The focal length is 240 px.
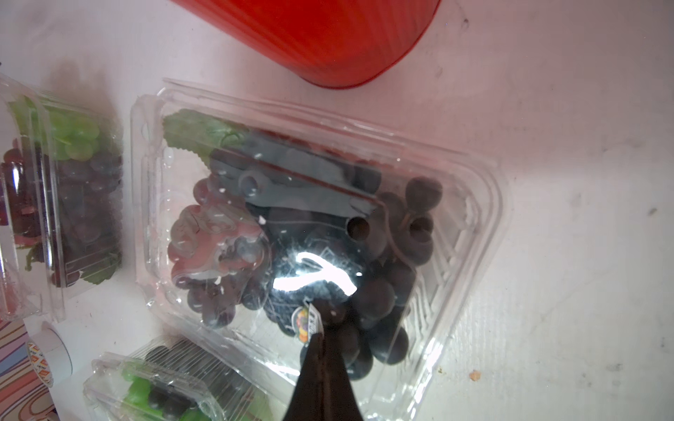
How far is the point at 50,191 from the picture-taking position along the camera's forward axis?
21.7 centimetres

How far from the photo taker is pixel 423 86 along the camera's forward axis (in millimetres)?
131

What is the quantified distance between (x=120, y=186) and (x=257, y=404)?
0.26 meters

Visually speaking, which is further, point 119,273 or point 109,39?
point 119,273

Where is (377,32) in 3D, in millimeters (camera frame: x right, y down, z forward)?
(24, -75, 107)

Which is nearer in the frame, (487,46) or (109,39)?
(487,46)

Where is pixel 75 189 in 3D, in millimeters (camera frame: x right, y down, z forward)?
(-239, -18, 225)

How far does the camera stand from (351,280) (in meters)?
0.10

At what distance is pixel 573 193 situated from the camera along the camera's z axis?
0.377 ft

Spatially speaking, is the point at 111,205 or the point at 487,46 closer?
the point at 487,46

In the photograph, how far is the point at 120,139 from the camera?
0.24m

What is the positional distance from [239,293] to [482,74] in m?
0.16

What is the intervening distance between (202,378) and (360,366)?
0.17 m

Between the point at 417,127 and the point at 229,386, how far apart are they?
247mm

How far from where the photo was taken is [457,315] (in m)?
0.14

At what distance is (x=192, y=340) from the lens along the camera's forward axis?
259 mm

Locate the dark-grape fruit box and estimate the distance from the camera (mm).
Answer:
[310, 237], 98 mm

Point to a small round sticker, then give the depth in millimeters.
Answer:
[302, 322], 104 millimeters

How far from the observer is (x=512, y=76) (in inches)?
4.56
